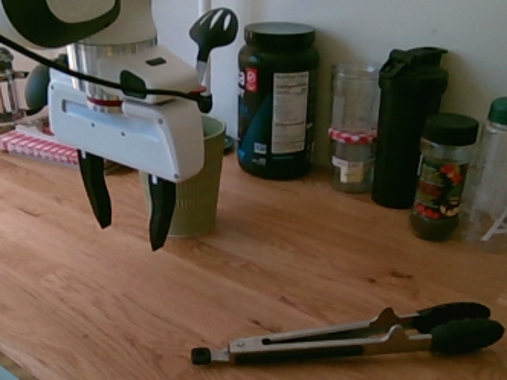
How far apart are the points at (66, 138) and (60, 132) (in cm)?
1.1
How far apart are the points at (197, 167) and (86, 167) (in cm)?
15.7
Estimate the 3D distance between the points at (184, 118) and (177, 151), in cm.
3.2
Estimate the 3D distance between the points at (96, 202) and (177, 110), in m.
0.18
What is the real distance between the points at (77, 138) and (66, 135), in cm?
1.8
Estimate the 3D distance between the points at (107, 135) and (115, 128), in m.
0.01
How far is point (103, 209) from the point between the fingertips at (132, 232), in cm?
4.5
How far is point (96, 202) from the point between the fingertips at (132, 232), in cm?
5.3
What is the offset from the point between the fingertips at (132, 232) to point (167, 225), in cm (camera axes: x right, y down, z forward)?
4.5, -0.6, -3.3
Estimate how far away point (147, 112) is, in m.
0.56
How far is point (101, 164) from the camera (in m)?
0.68
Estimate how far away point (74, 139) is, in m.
0.66
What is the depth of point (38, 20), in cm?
46.0
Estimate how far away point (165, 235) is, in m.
0.67
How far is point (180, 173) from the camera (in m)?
0.58
